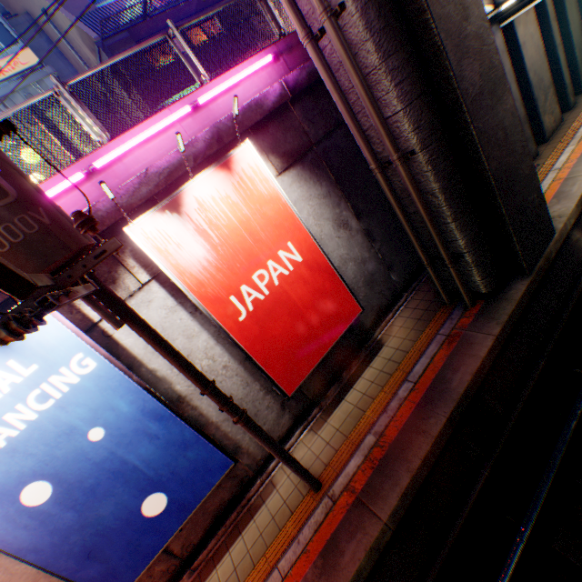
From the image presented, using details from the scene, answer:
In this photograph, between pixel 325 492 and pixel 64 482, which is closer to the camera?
pixel 64 482

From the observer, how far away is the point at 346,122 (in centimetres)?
556

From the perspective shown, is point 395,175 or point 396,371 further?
point 396,371

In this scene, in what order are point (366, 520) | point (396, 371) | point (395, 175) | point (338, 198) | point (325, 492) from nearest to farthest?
1. point (366, 520)
2. point (325, 492)
3. point (395, 175)
4. point (396, 371)
5. point (338, 198)

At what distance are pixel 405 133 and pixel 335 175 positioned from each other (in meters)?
2.07

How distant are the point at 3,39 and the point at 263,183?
58.0ft

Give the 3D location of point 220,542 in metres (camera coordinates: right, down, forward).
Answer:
(-1.46, 5.19, 6.01)

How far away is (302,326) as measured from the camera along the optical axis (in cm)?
613

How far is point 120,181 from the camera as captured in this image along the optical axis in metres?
5.28

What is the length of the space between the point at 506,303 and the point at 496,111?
151 inches

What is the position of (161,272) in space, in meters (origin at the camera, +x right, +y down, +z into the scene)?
(-2.40, -0.35, 5.39)

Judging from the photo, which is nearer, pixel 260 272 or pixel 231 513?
pixel 260 272

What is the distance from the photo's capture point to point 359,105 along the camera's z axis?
5551mm

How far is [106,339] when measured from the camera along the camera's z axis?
5031mm

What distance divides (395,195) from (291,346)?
12.6 feet

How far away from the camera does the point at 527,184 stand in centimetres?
624

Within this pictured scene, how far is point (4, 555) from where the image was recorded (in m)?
4.54

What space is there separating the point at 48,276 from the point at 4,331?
552mm

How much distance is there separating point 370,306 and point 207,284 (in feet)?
15.1

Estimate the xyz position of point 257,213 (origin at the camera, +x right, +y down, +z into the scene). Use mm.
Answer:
(-629, -1474, 5516)

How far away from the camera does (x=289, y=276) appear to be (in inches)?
233

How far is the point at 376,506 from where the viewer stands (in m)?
4.79

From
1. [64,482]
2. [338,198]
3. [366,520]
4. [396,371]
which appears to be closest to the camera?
[64,482]
